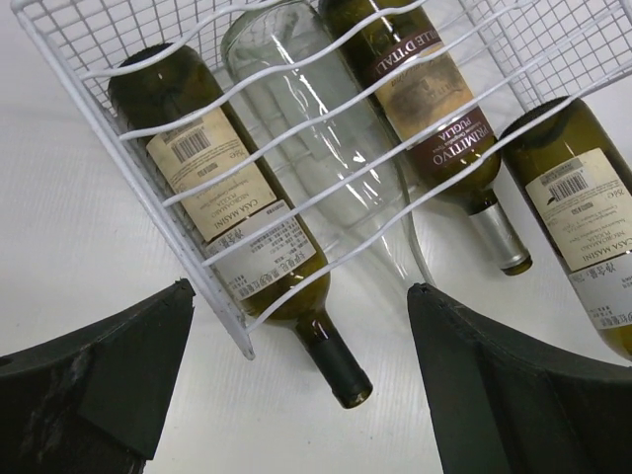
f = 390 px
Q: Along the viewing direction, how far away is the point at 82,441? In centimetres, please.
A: 8
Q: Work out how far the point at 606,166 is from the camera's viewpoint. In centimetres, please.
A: 28
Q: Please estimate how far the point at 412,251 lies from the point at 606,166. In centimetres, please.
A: 15
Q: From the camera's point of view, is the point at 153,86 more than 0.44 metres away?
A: Nope.
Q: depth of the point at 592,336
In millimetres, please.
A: 413
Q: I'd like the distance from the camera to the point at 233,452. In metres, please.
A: 0.32
